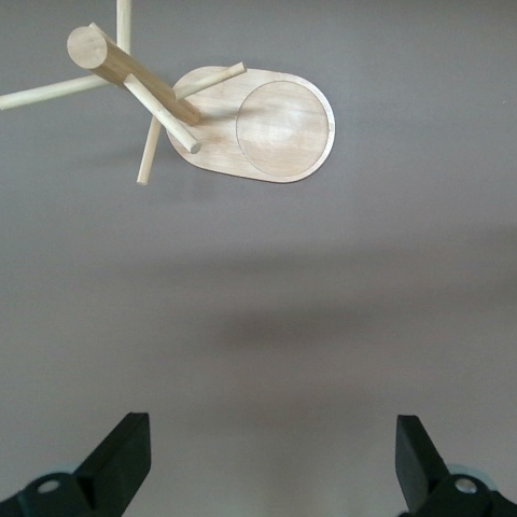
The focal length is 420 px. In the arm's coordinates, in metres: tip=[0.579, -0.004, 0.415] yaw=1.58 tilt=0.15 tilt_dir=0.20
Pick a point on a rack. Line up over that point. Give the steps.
Rack: pixel (278, 129)
Spot straight below the gripper: (285, 237)
Gap right in the picture ≈ -0.005 m
Gap up in the picture ≈ 0.141 m
Picture right, in the arm's axes = (cos(yaw), sin(yaw)) = (cos(1.58), sin(1.58)) = (-0.009, 1.000)
Picture up, in the arm's axes = (-sin(yaw), cos(yaw)) = (-1.000, -0.009)
Move = gap right · picture right + gap up · picture up = -0.005 · (-0.009, 1.000) + 0.141 · (-1.000, -0.009) = (-0.141, -0.006) m
Goal = tip + move = (0.579, -0.004) + (-0.141, -0.006) = (0.438, -0.010) m
Length of the move = √((-0.141)² + (-0.006)²) = 0.141 m
Lined up to begin with (within 0.02 m)? 0.141 ≥ 0.02, so no
